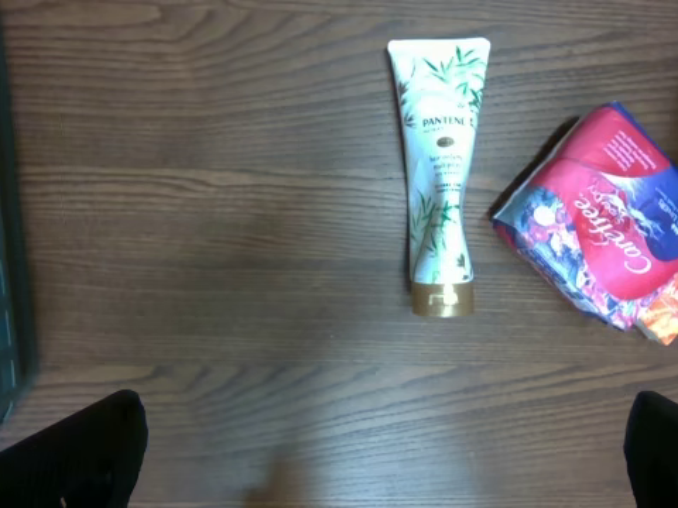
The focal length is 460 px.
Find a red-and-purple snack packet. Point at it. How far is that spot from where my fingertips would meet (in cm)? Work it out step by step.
Where the fingertips would meet: at (371, 417), depth ≈ 9.5 cm
Red-and-purple snack packet: at (609, 219), depth ≈ 32.4 cm
Ahead = object depth − fingertip depth = 32.4 − 9.5 = 22.9 cm
Right of the fingertips ≈ 16.6 cm
Down from the fingertips ≈ -5.9 cm
Straight-line distance = √(ahead² + right² + down²) = √(22.9² + 16.6² + (-5.9)²) = 28.9 cm
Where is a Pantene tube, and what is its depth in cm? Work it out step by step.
Pixel: (439, 65)
Edge pixels: (438, 40), (444, 317)
Span in the image = √((444 − 438)² + (317 − 40)²) = 277 px
Physical span ≈ 21.0 cm
Distance from the camera = focal length × physical span / span in the image = 460 × 21.0 / 277 = 34.9 cm
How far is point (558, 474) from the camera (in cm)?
41.4
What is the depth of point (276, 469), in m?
0.396
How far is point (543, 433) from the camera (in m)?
0.408
